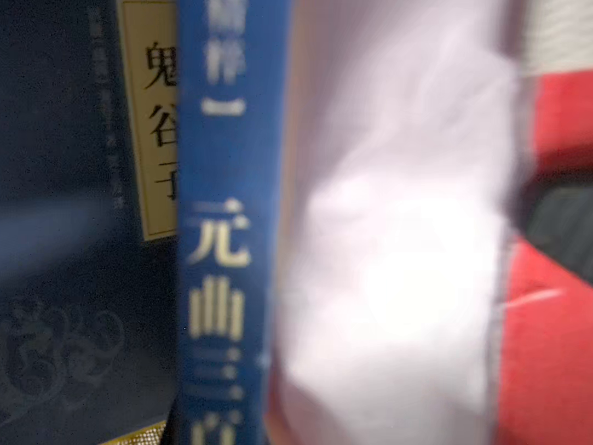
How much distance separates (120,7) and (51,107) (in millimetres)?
40

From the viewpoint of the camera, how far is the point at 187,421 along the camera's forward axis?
2.00 inches

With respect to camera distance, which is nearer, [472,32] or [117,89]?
[472,32]

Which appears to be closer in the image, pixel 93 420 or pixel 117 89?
pixel 117 89

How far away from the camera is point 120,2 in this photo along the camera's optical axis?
0.370 feet

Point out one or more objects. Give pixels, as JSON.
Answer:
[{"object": "navy book", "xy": [219, 266]}]

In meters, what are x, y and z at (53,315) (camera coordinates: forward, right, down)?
(0.123, -0.090, 0.033)

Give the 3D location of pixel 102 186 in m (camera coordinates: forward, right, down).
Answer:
(0.121, -0.070, -0.012)

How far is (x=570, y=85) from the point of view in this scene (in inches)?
2.40

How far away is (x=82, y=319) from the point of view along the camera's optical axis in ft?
0.423

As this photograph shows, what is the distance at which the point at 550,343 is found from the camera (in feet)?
0.259

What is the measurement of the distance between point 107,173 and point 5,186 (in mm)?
34

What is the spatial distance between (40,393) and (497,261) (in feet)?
0.501

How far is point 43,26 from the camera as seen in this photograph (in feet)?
0.330

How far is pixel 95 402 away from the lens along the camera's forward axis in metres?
0.140

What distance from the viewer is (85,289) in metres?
0.127

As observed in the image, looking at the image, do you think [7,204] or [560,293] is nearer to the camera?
[560,293]
